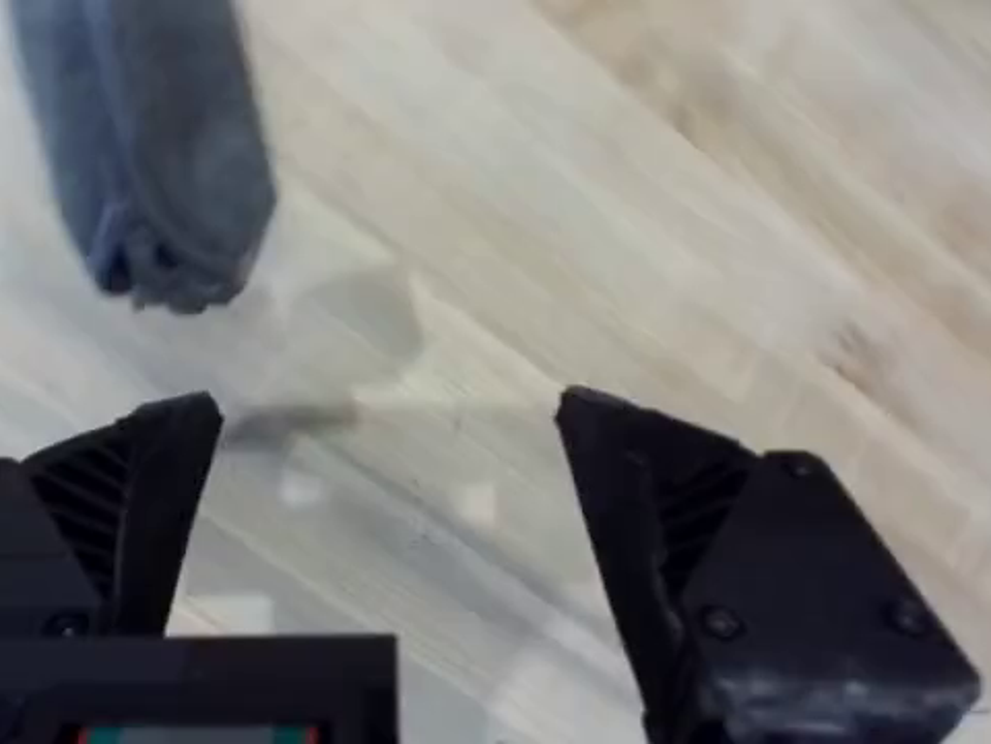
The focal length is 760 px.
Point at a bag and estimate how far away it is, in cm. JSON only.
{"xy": [155, 151], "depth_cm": 27.6}
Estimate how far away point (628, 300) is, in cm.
36.7
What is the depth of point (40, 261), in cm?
33.0
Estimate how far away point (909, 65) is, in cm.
39.1
